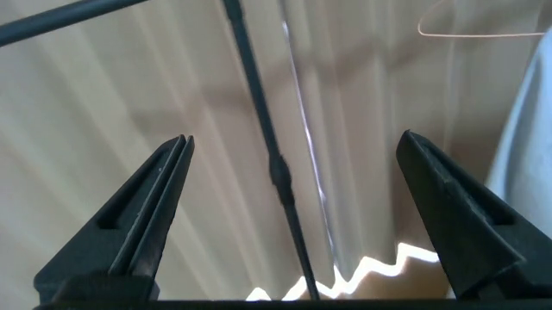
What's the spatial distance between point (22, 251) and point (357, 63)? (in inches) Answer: 33.8 in
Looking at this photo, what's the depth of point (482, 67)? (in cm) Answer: 64.5 cm
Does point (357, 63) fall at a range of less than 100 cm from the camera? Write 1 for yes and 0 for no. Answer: 1
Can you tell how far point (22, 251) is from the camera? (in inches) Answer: 25.4 in
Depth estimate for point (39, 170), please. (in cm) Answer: 55.9 cm
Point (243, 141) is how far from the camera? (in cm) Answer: 63.1 cm
